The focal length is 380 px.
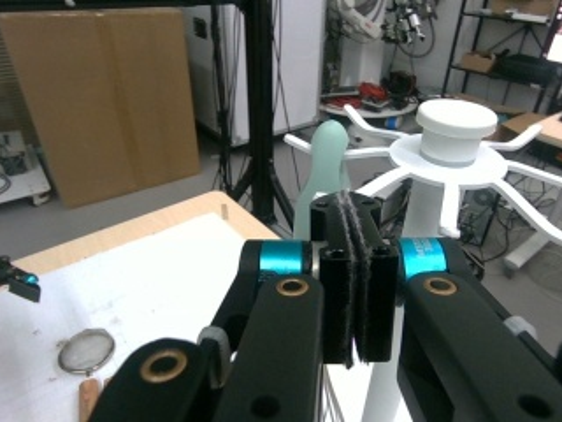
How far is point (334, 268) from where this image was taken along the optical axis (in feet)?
0.258

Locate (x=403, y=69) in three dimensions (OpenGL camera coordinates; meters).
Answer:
(1.100, 1.271, -3.360)

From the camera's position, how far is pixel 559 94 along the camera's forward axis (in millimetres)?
2532

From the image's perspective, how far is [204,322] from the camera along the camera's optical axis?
0.591 metres

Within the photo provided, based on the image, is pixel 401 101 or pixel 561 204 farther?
pixel 401 101

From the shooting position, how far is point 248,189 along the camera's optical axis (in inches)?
68.23

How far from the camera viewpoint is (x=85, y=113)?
182.6 centimetres

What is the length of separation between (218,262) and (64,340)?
10.24 inches

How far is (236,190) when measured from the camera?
1.678 meters

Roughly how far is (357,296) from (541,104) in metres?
3.196

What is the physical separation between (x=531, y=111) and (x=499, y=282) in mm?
1752

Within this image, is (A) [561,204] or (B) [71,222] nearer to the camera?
(A) [561,204]

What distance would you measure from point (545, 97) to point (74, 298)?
3.076 meters

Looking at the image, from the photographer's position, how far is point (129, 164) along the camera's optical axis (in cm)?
205.0

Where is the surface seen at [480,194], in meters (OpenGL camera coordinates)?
(0.875, 0.073, -1.621)

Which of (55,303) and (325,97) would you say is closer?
(55,303)

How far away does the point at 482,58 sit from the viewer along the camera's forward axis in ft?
8.925

